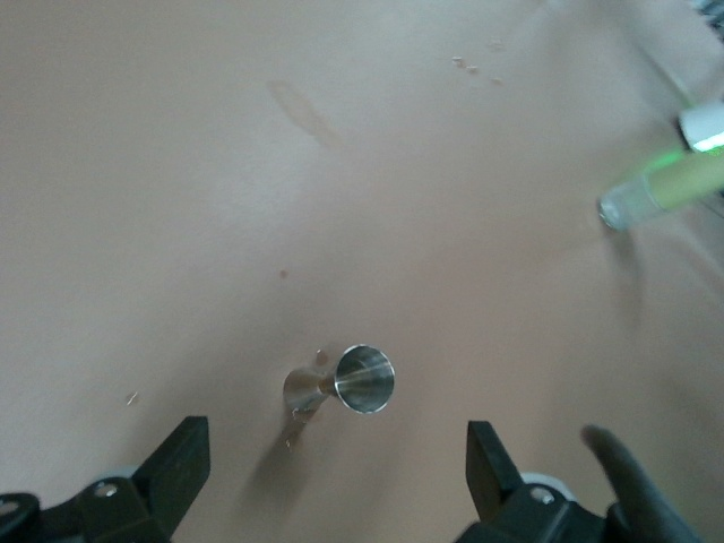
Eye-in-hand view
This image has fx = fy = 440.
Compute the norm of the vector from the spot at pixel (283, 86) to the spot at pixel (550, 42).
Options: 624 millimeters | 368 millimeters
624 millimeters
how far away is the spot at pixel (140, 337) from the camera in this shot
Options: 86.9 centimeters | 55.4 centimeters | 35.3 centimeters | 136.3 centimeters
35.3 centimeters
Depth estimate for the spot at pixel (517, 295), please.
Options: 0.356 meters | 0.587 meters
0.587 meters
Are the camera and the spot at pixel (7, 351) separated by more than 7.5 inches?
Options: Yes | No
Yes
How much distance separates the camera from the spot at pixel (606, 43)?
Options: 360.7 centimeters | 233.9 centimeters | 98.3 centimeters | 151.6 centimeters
98.3 centimeters
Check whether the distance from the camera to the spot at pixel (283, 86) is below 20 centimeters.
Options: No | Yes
No
